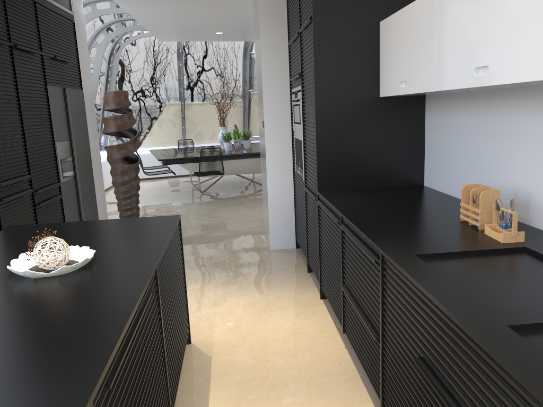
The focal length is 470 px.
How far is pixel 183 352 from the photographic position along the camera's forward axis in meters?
2.71

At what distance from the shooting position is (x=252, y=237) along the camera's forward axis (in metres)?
5.55

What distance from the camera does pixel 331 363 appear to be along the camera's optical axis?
2741 millimetres

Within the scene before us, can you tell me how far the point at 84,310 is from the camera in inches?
59.8

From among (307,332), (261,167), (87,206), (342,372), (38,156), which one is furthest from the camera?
(261,167)

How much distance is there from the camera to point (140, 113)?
11.0m

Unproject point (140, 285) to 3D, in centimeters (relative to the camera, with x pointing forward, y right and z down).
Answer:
(172, -48, 30)

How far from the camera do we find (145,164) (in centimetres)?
1087

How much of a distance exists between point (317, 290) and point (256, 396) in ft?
4.88

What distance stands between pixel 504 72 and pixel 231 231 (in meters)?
4.35

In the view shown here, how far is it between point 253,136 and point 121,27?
429 cm

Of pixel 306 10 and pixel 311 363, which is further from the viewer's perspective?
pixel 306 10

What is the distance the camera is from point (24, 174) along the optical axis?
12.9 ft

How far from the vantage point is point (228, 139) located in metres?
8.85

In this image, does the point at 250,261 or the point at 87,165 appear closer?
the point at 250,261

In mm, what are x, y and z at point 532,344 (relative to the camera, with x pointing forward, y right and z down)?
(1212, 673, 364)

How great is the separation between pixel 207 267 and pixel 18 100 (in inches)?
86.1

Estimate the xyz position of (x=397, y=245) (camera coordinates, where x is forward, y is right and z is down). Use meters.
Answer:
(2.06, 0.56, 0.18)

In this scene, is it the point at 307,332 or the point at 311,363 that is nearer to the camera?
the point at 311,363

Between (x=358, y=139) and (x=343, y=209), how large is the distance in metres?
0.82

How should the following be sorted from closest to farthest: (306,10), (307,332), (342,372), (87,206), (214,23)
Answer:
(342,372) → (307,332) → (306,10) → (87,206) → (214,23)

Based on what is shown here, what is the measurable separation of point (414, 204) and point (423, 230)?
0.61 metres

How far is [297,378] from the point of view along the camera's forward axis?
2605 millimetres
